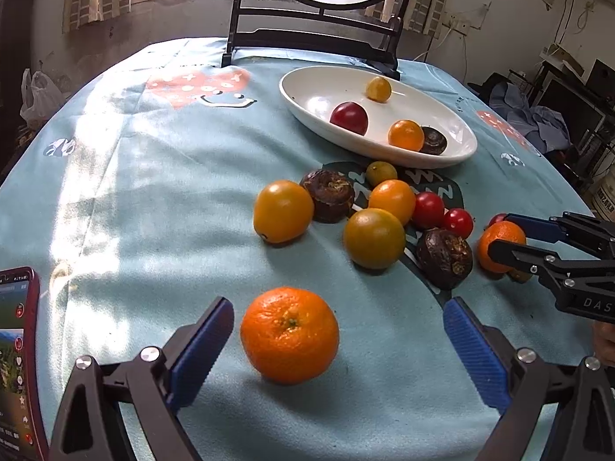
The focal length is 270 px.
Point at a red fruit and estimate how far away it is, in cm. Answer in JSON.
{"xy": [348, 115], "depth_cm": 24.1}
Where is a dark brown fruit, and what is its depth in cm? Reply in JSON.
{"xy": [331, 190], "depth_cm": 19.2}
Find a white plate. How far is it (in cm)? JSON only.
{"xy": [311, 92], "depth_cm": 33.6}
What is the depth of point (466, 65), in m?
1.172
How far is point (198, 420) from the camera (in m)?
0.088
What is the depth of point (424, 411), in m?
0.116
